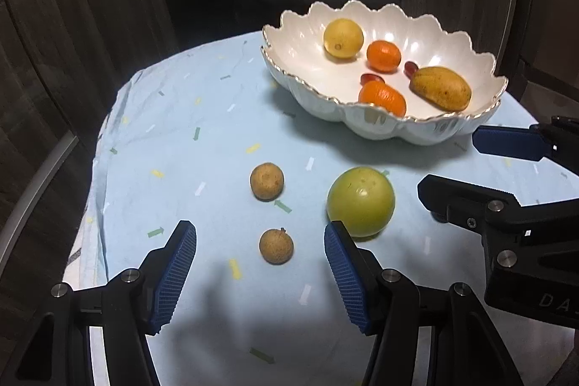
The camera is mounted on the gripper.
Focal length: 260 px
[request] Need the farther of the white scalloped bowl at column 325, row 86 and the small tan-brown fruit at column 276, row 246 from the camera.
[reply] The white scalloped bowl.
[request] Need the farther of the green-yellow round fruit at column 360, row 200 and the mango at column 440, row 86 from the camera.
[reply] The mango.
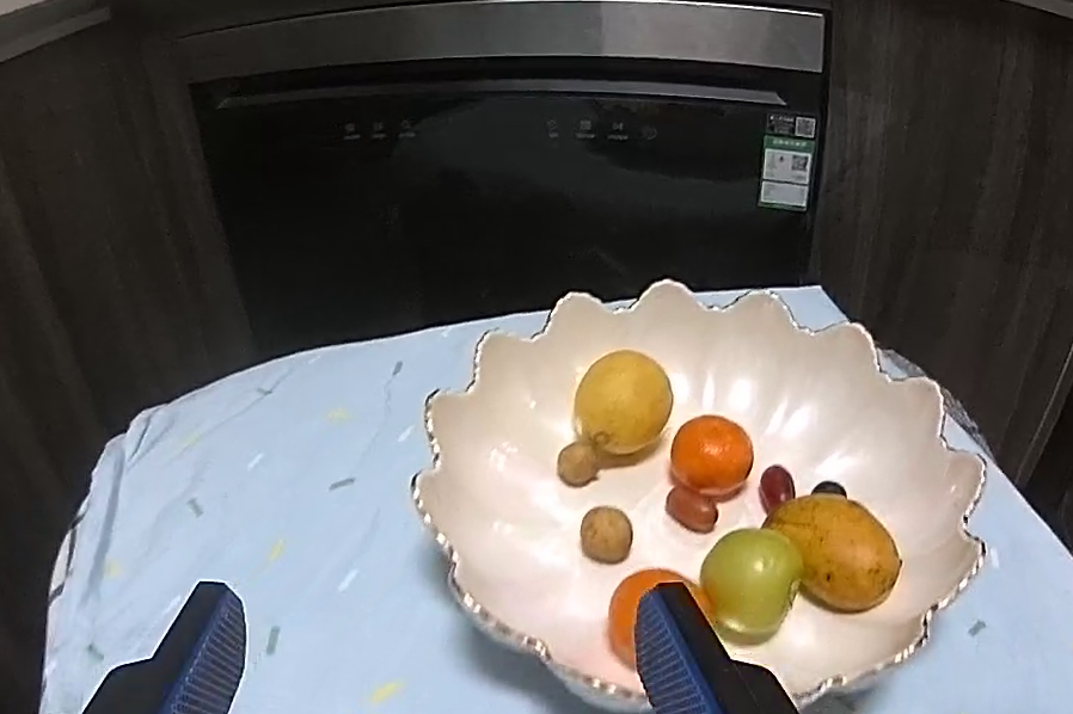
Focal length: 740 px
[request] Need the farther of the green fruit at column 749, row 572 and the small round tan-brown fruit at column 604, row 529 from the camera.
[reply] The small round tan-brown fruit.
